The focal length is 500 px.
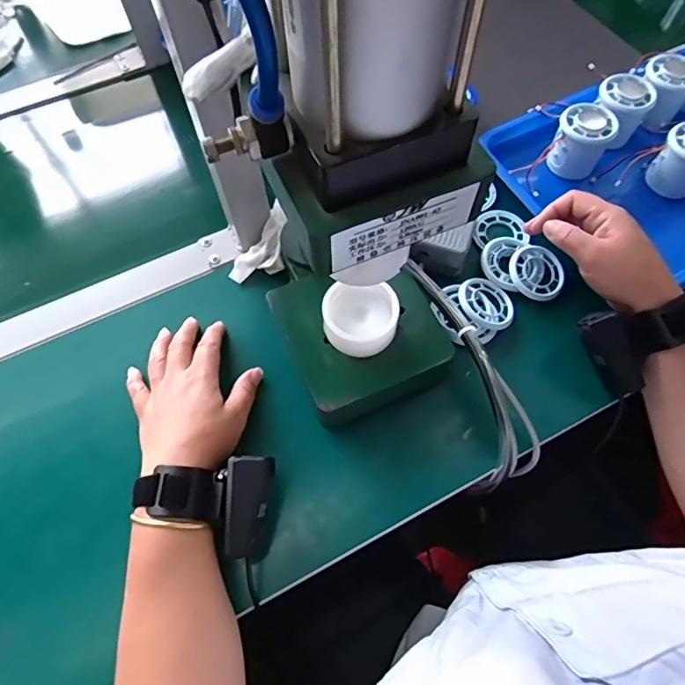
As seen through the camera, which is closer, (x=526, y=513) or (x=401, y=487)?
(x=401, y=487)

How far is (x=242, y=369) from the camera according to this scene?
46.0 cm

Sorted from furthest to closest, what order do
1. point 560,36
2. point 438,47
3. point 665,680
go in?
point 560,36 → point 665,680 → point 438,47

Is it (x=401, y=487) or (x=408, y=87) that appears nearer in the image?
(x=408, y=87)

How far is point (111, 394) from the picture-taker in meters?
0.437

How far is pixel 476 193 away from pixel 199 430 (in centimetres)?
25.4

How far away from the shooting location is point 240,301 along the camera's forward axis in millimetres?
489

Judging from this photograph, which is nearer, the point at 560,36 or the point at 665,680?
the point at 665,680

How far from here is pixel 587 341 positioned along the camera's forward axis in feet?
1.371

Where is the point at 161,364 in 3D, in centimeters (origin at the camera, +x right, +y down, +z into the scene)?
(-15.5, 1.9, 42.5)

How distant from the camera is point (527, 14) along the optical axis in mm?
739

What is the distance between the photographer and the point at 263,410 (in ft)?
1.444

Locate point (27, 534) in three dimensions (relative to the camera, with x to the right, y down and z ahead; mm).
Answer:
(-254, 155, 401)

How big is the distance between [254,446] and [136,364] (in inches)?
5.37

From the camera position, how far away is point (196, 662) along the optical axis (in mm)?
311

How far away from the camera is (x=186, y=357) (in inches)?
16.69

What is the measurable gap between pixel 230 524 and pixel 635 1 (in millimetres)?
994

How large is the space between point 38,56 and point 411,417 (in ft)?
2.448

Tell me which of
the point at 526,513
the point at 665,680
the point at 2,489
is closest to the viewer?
the point at 665,680

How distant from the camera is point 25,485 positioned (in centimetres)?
41.4

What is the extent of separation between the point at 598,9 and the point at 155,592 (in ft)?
3.490

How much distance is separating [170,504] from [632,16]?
101.6 cm

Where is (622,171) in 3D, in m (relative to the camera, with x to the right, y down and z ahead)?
(0.311, -0.191, 0.553)
